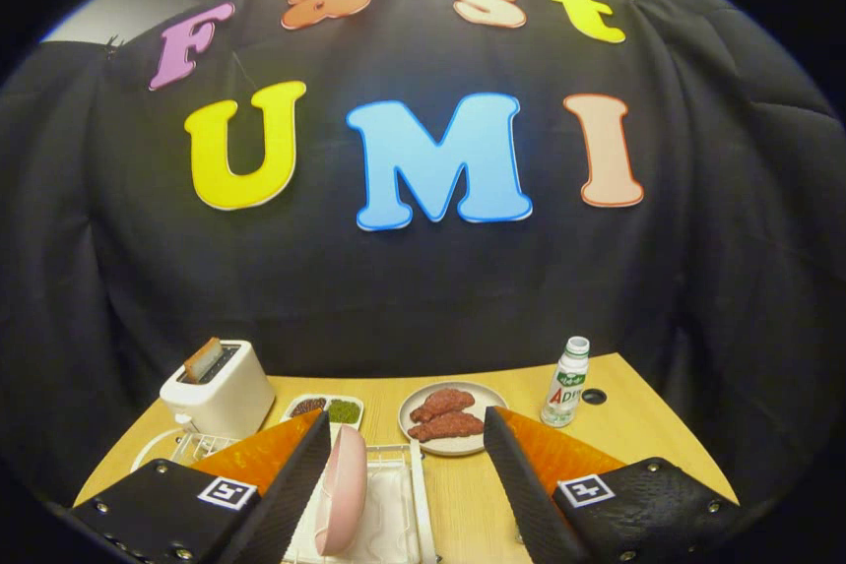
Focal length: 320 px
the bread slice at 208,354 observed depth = 49.0 cm.
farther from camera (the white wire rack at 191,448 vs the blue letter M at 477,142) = The blue letter M.
